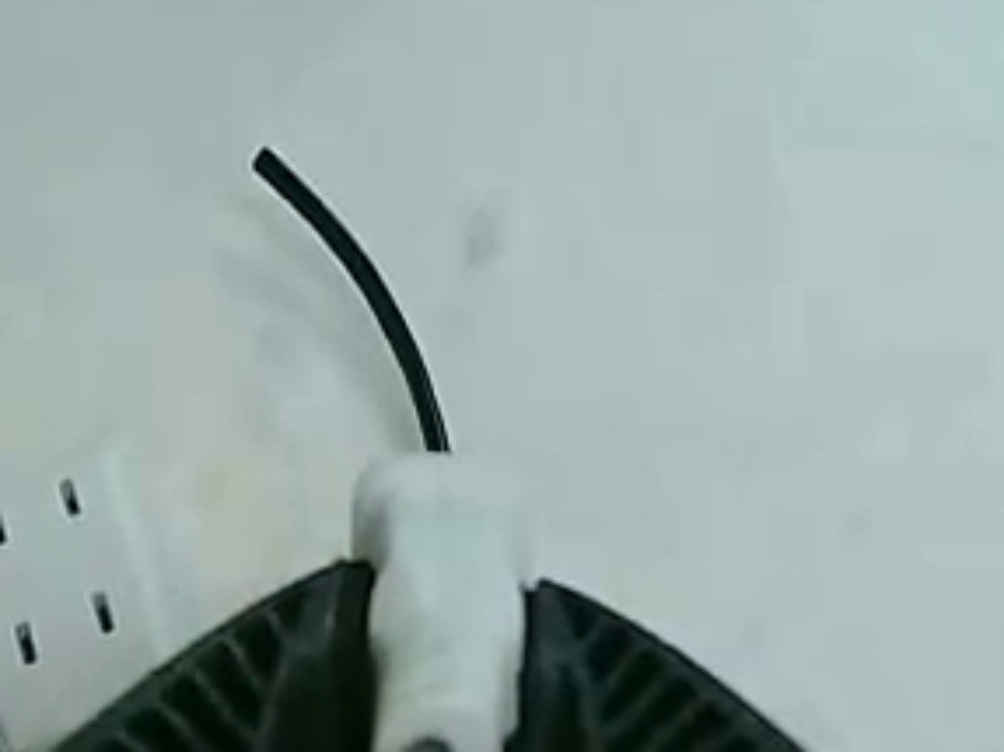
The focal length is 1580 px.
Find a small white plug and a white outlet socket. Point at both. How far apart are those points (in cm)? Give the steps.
Small white plug: at (428, 571), depth ≈ 12.5 cm
White outlet socket: at (61, 571), depth ≈ 24.3 cm
Offset in the image plane ≈ 6.1 cm
Depth offset = 24.3 − 12.5 = 11.8 cm
Distance = √(offset in the image plane² + depth offset²) = √(6.1² + 11.8²) = 13.3 cm
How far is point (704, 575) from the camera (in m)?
0.251
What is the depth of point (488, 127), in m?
0.312
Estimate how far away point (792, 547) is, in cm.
25.1
